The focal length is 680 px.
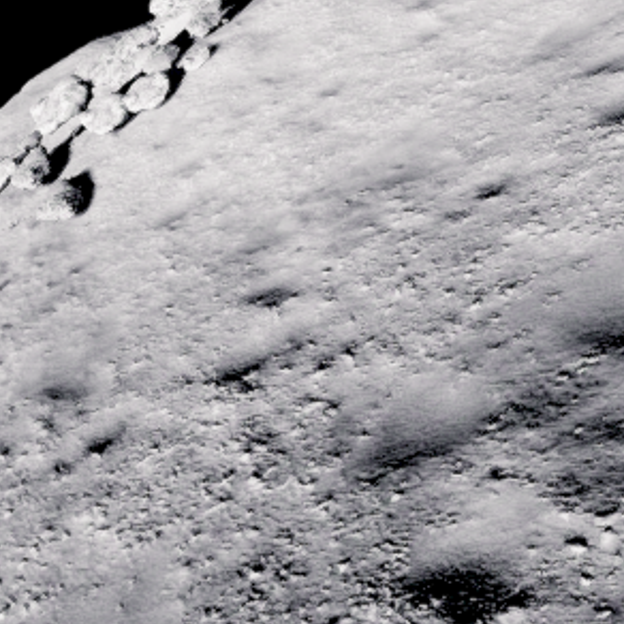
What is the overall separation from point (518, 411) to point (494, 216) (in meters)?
2.46

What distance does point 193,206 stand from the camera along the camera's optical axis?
961cm

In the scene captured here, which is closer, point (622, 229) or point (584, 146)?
point (622, 229)

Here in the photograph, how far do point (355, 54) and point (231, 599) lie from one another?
8337 millimetres

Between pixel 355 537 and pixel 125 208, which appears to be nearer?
pixel 355 537

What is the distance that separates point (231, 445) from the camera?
526 centimetres

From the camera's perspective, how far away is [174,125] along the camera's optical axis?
1162 centimetres

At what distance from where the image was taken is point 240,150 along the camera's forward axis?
9936 mm

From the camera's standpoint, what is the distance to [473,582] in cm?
310

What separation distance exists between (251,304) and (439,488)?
353 cm

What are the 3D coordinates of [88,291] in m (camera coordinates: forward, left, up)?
(9.06, 2.69, 0.18)

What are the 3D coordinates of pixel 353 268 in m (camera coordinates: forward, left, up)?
(6.48, -0.41, 0.37)

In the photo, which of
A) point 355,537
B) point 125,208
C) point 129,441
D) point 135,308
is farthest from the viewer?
point 125,208

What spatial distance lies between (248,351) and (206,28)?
9060 mm

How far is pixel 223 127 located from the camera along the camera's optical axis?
1067cm

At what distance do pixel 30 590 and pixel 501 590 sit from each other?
366 cm

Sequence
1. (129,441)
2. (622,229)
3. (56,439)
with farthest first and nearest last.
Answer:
(56,439) → (129,441) → (622,229)

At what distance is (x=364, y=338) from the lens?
551 centimetres

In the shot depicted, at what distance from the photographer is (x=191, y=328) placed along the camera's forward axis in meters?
7.08

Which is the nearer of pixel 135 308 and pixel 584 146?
pixel 584 146

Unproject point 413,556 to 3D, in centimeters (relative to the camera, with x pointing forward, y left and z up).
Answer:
(344, -54, -130)

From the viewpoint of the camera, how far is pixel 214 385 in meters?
6.02

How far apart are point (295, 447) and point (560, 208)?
9.44ft
